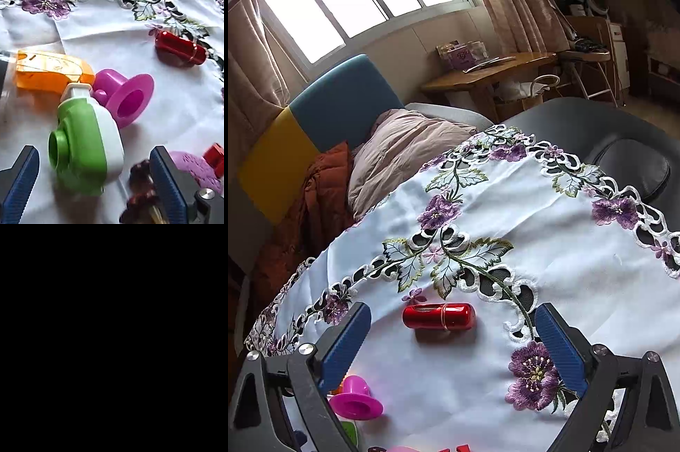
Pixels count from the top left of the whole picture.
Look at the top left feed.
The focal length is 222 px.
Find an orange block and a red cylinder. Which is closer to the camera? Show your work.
Orange block: at (52, 69), depth: about 18.3 cm
Red cylinder: at (178, 51), depth: about 26.3 cm
Depths: 18.3 < 26.3
Closer to the camera: orange block
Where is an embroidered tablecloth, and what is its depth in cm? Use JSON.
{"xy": [99, 12], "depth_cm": 27.0}
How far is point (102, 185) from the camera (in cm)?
13.0
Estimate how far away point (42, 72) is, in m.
0.18
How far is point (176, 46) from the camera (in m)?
0.26
